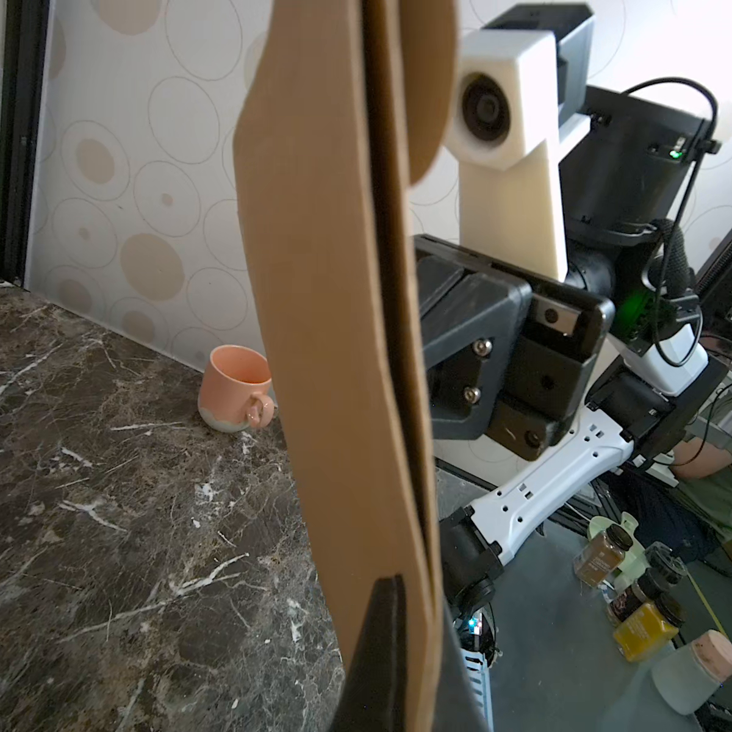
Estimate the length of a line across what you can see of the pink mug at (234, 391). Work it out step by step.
True span ~ 11.7 cm
Endpoints: (228, 345), (240, 430)
Apparent span = sqrt((240 - 228)**2 + (430 - 345)**2) = 86 px
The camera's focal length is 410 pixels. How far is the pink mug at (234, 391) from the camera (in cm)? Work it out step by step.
Distance = focal length * true span / apparent span = 410 * 11.7 / 86 = 55.8 cm
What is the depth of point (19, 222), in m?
0.641
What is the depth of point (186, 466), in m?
0.524
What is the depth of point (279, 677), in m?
0.392
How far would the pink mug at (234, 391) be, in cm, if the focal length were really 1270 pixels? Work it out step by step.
Distance = focal length * true span / apparent span = 1270 * 11.7 / 86 = 172.8 cm
